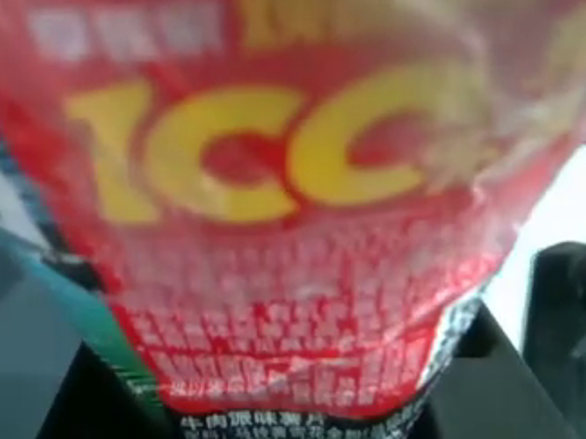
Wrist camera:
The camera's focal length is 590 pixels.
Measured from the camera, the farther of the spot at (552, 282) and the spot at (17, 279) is the spot at (552, 282).
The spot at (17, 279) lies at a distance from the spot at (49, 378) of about 7.1 cm.
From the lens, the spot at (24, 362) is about 31.2 cm away.
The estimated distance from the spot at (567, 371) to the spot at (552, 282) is 7.5 cm.
